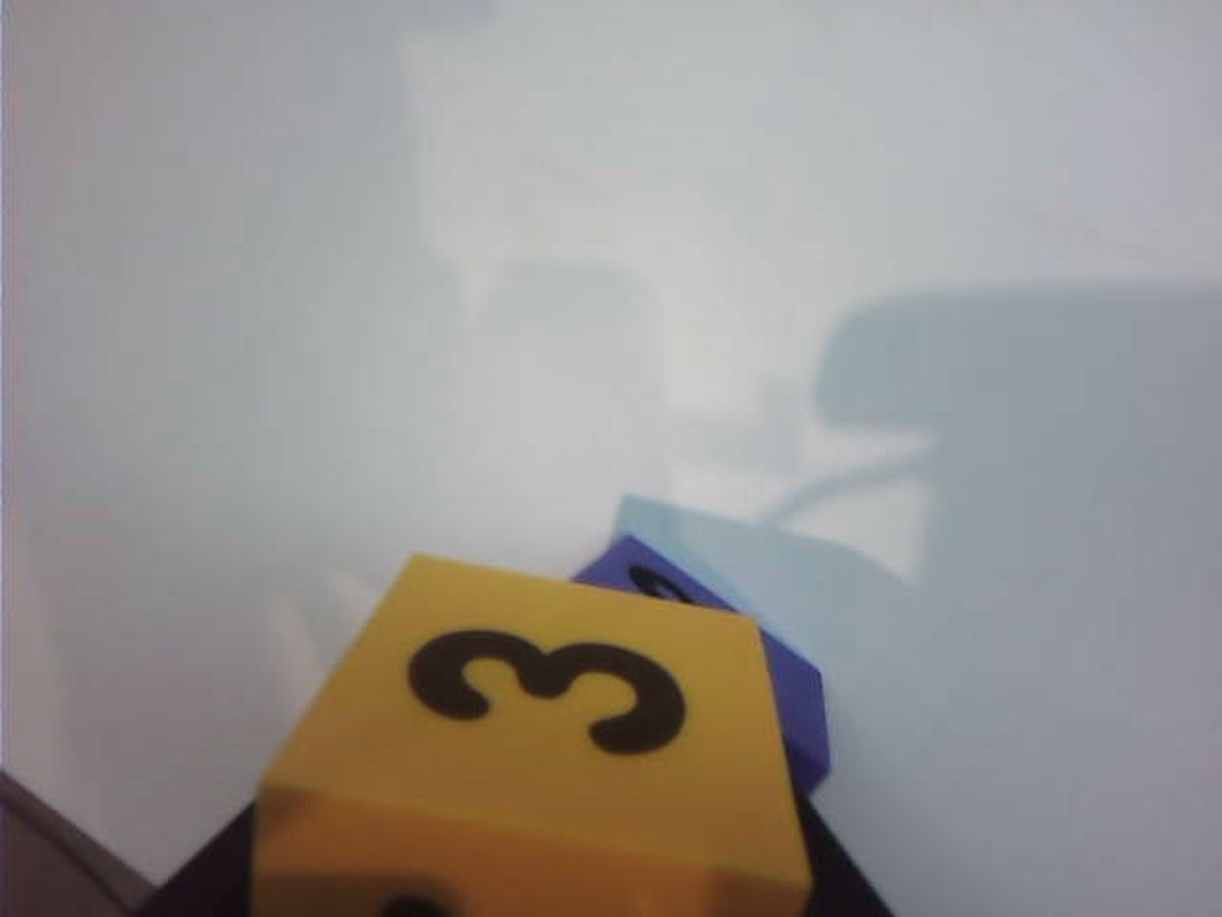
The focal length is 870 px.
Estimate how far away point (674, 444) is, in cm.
18.2
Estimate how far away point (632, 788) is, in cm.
8.3
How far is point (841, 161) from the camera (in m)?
0.171
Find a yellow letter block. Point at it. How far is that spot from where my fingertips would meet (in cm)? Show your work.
Where the fingertips would meet: at (540, 794), depth: about 9.6 cm
Yellow letter block: at (527, 746), depth: about 8.6 cm
Forward = object depth - fingertip depth = 8.6 - 9.6 = -1.0 cm
Right of the fingertips: about 0.0 cm
Down from the fingertips: about -0.9 cm
Distance = sqrt(forward^2 + right^2 + down^2) = sqrt((-1.0)^2 + 0.0^2 + (-0.9)^2) = 1.3 cm
